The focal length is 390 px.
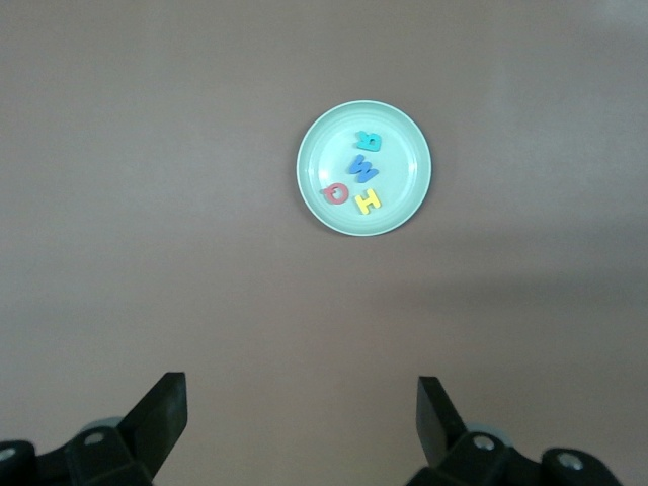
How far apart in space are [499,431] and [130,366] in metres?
0.630

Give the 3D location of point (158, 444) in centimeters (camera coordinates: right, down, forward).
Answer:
(-5.5, 6.4, 12.6)

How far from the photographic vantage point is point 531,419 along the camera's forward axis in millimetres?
645

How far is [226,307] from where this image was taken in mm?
641

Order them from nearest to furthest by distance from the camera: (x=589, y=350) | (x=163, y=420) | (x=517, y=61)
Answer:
(x=163, y=420) → (x=517, y=61) → (x=589, y=350)

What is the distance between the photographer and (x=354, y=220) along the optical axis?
0.609 meters

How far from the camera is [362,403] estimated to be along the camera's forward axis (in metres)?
0.652

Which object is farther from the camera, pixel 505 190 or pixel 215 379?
pixel 215 379

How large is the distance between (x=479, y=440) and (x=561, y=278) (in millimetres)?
610

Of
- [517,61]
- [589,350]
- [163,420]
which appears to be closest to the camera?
[163,420]

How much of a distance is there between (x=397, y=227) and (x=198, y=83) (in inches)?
14.95

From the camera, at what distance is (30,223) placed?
635 millimetres

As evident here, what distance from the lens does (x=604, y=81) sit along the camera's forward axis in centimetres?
58.2

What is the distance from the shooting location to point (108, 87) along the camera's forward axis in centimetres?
60.8

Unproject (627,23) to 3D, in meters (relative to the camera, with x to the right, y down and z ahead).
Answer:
(0.439, -0.327, 0.572)

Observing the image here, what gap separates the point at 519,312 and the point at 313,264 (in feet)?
1.115

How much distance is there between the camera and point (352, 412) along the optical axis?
2.147ft

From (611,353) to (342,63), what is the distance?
62.9cm

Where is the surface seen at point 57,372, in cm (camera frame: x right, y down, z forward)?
(-46.1, 21.3, 66.4)

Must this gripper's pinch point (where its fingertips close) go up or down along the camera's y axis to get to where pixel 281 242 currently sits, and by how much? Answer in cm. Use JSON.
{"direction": "up", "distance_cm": 7.0}

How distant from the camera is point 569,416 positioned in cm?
64.3

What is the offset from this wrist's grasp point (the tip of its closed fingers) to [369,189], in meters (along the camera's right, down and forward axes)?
(0.074, -0.150, 0.438)

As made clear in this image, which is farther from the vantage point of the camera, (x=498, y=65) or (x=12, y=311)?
(x=12, y=311)

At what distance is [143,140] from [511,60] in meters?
0.578

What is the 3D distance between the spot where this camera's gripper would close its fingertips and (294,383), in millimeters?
517

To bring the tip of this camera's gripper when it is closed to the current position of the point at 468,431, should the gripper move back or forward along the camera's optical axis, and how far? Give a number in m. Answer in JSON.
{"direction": "back", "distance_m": 0.049}

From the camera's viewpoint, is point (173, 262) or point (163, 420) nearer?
point (163, 420)
